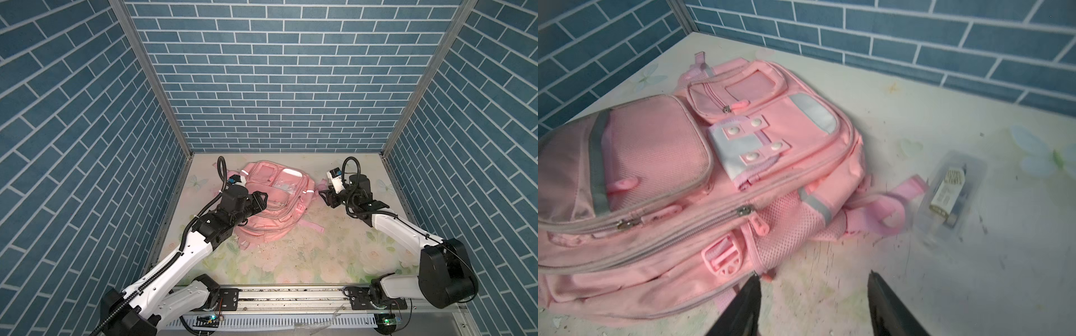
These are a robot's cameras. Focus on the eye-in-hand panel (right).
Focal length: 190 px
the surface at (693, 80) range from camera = 347 mm
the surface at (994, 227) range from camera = 231 mm
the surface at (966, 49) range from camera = 324 mm
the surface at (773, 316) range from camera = 214 mm
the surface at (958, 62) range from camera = 343 mm
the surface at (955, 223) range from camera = 231 mm
